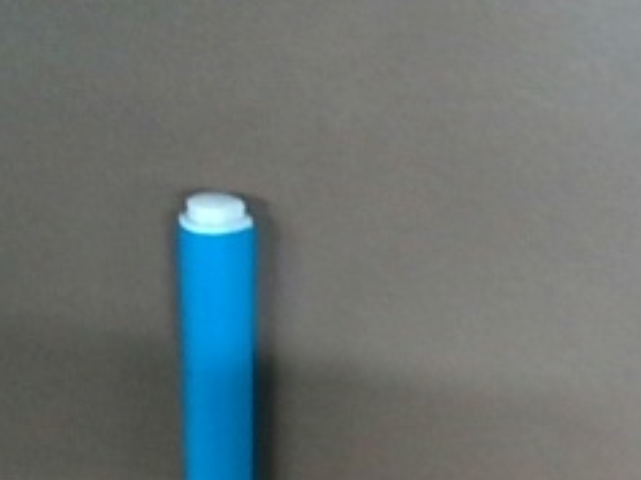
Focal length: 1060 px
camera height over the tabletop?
approx. 21.9 centimetres
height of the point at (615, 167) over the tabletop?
approx. 0.0 centimetres
